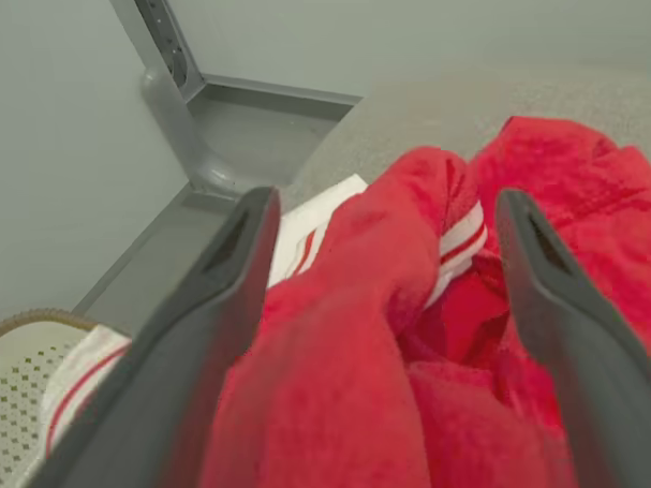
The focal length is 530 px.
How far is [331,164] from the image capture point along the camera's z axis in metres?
0.310

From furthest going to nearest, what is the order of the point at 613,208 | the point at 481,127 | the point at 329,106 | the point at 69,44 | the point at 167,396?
the point at 329,106, the point at 69,44, the point at 481,127, the point at 613,208, the point at 167,396

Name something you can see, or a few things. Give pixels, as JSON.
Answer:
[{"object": "garment", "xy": [351, 366]}]

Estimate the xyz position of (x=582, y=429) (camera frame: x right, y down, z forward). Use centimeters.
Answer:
(3.4, 2.4, 6.9)

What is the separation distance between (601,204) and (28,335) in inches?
21.58

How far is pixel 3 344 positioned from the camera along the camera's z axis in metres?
0.543

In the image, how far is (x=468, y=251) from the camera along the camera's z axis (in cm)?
19.0

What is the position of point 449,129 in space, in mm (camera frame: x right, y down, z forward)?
(73, -67, 299)

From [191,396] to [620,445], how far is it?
0.053m

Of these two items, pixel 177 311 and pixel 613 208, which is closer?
pixel 177 311

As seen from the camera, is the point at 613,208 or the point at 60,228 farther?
the point at 60,228

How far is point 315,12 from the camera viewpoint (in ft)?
2.208

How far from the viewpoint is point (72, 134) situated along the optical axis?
21.17 inches

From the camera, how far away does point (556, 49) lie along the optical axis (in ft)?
1.863

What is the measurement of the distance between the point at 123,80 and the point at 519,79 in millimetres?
432

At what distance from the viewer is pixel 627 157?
0.187 m

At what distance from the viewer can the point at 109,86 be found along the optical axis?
560 mm

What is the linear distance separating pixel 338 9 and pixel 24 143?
0.394 metres
